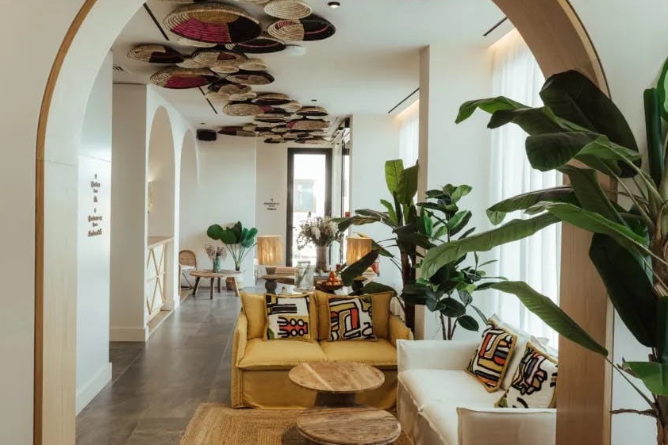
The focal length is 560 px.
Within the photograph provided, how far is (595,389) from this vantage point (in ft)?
6.44

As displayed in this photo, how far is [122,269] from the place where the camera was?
251 inches

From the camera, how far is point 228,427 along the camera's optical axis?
418 cm

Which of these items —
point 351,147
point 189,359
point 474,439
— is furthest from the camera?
point 351,147

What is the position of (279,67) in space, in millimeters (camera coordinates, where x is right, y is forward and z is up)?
(-565, 5721, 1596)

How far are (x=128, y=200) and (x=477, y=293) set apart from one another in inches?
155

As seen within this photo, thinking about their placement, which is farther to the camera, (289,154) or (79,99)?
(289,154)

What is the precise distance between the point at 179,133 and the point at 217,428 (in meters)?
5.93

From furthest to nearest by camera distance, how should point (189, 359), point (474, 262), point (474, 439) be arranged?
1. point (189, 359)
2. point (474, 262)
3. point (474, 439)

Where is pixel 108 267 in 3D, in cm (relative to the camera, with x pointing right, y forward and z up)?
(-218, 532, -44)

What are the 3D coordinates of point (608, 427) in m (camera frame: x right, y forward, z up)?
(0.88, 1.93, -0.66)

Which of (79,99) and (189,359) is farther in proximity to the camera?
(189,359)

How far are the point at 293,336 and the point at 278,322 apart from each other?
7.4 inches

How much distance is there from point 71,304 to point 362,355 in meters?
2.98

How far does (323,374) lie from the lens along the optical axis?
3994mm

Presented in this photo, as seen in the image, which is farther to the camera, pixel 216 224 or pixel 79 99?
pixel 216 224

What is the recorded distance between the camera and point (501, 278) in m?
4.19

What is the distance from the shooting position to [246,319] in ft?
16.5

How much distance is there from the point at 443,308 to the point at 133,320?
399cm

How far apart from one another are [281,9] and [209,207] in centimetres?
820

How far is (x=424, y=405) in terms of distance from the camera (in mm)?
3590

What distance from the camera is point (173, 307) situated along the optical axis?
8565 millimetres

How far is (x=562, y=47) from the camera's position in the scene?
79.7 inches
